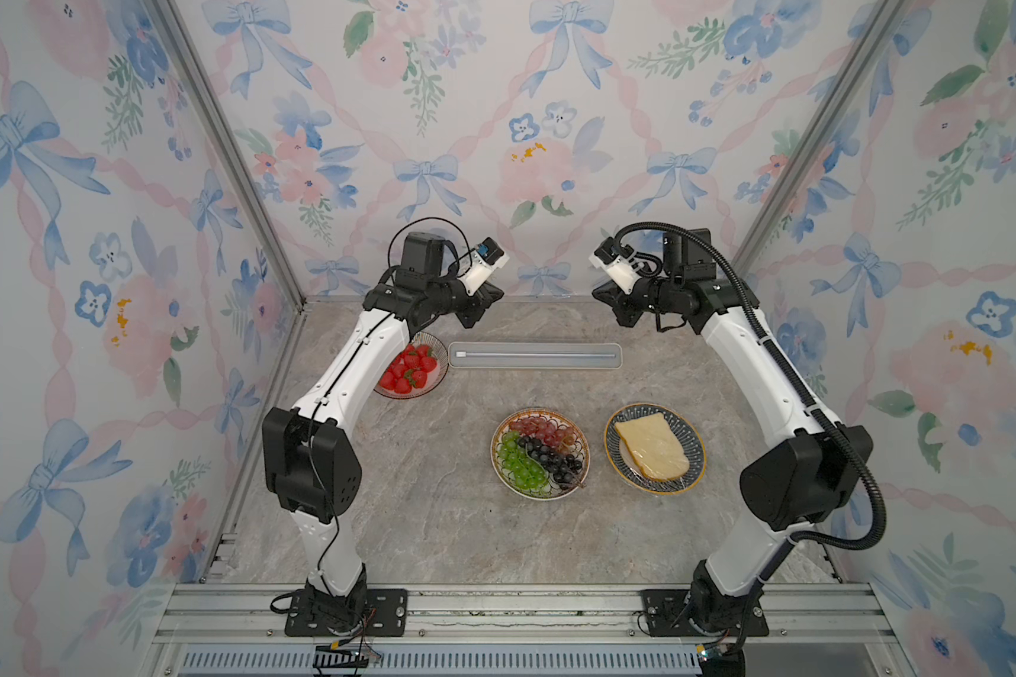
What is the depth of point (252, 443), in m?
1.007
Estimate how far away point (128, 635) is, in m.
0.683
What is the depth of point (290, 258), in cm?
115.6
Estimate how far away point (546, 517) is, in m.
0.867
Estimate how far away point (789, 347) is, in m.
1.001
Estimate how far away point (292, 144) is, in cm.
93.1
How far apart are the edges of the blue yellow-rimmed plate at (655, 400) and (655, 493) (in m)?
0.218
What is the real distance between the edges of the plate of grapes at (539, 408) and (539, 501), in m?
0.197
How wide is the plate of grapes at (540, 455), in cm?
21.0
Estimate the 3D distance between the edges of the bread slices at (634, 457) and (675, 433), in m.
0.109
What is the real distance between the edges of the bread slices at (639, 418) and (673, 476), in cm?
13.3
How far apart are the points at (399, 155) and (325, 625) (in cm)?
89.3
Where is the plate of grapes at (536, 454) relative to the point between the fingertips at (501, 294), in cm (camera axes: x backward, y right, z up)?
-7.1, 7.5, -31.7
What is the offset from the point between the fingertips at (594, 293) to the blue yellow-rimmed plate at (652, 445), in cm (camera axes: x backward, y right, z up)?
-8.4, 14.1, -30.6
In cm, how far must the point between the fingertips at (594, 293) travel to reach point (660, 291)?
16.0
